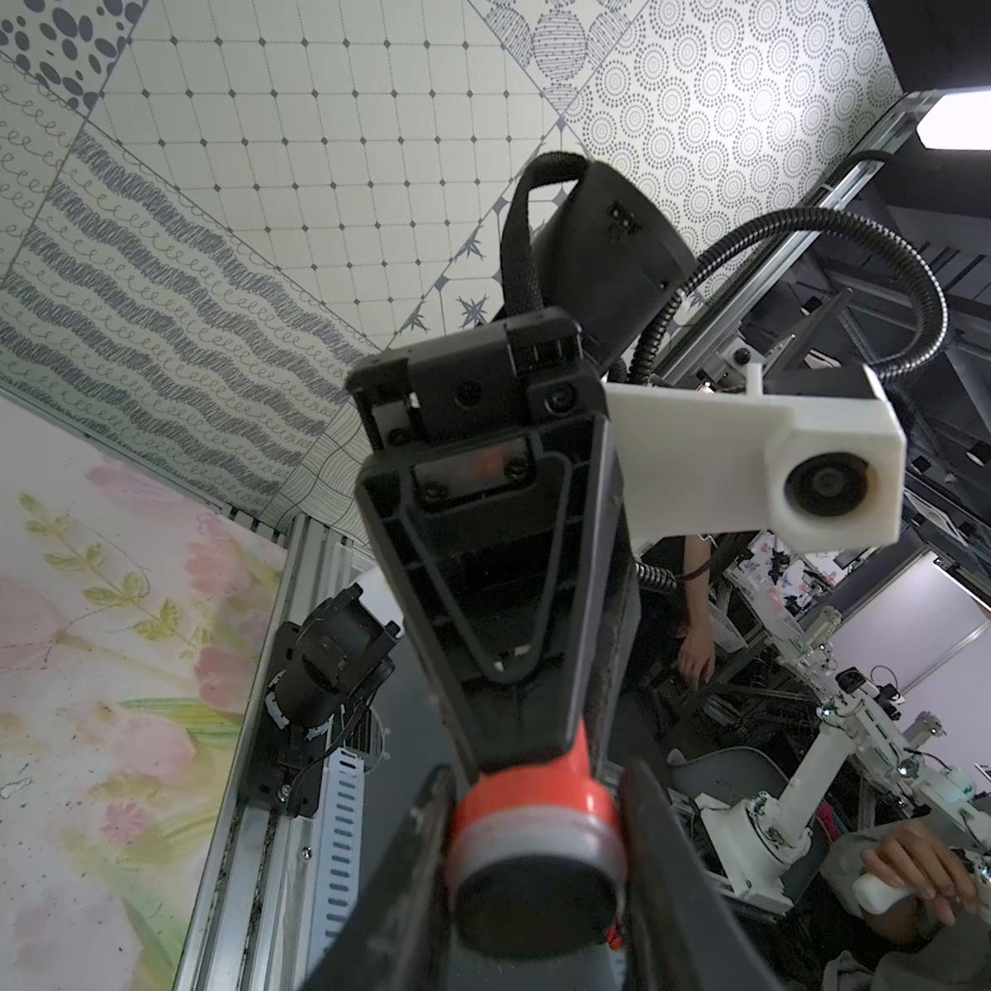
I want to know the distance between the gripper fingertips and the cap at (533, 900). Estimated at 2.1 cm.
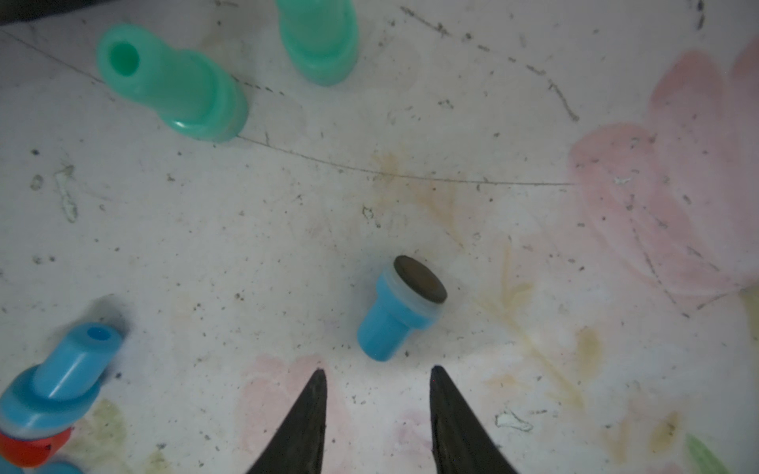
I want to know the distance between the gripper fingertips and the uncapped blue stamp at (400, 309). Estimated at 2.7 cm.
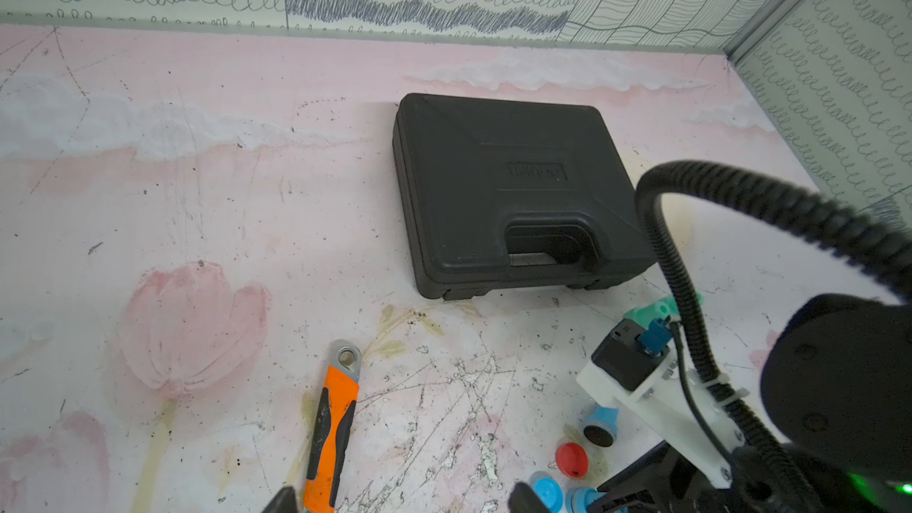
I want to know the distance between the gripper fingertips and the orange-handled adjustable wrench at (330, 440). Estimated at 18.5 cm.
